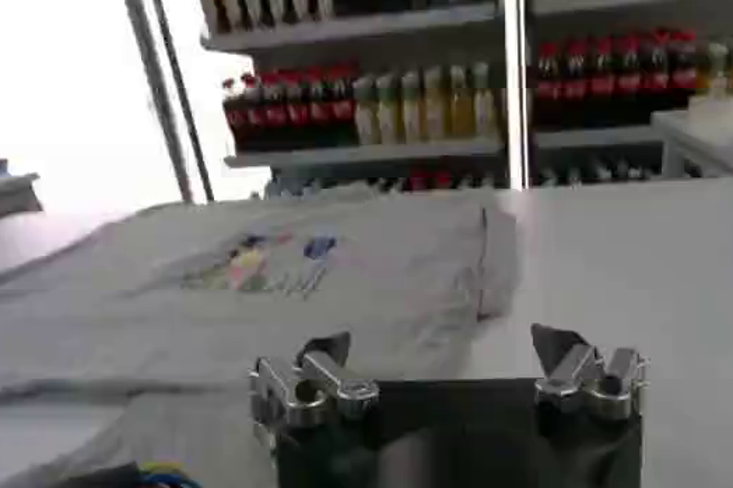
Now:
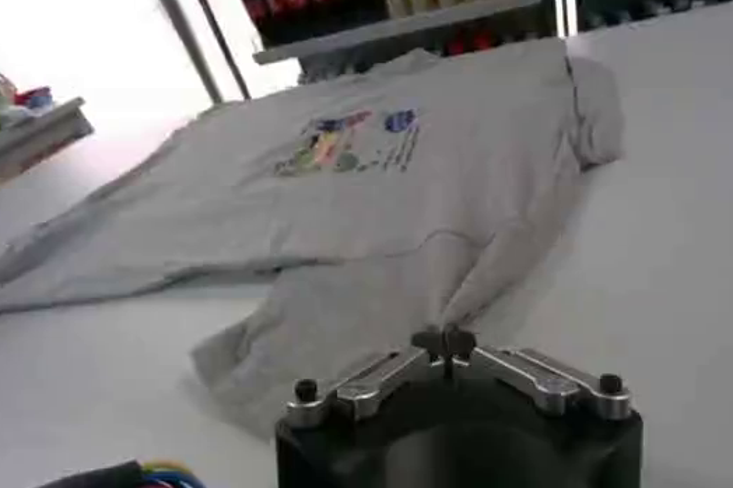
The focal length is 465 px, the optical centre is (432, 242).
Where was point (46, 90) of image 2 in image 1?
[3, 162]
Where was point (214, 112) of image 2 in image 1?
[153, 211]
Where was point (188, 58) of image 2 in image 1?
[164, 151]
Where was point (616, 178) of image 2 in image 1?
[504, 337]
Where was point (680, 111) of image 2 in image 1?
[580, 275]
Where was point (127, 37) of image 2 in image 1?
[110, 124]
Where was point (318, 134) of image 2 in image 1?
[237, 250]
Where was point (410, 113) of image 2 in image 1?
[332, 242]
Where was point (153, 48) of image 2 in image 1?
[132, 137]
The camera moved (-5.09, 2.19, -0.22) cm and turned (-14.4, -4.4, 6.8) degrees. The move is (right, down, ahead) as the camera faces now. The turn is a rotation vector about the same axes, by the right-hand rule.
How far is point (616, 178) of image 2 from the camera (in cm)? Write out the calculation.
In image 1: (504, 337)
Lens distortion: small
With the camera's turn undone = (504, 337) rotated by (14.4, 4.4, -6.8) degrees = (543, 208)
Disparity in x = 543 − 616 = -73 px
Pixels from centre = 543 − 432 = 111 px
Depth = (focal length × move right − pixels from centre × move ahead) ÷ disparity = (465 × (-5.09) − 111 × (-0.22)) ÷ (-73) = (-2366.85 − (-24.42)) ÷ (-73) = -2342.43 ÷ (-73) = 32.1 cm
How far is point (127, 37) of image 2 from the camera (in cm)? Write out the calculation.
In image 1: (110, 124)
Lens distortion: small
With the camera's turn undone = (110, 124) rotated by (14.4, 4.4, -6.8) degrees = (116, 39)
Disparity in x = 116 − 127 = -11 px
Pixels from centre = 116 − 432 = -316 px
Depth = (focal length × move right − pixels from centre × move ahead) ÷ disparity = (465 × (-5.09) − (-316) × (-0.22)) ÷ (-11) = (-2366.85 − 69.52) ÷ (-11) = -2436.37 ÷ (-11) = 221.5 cm
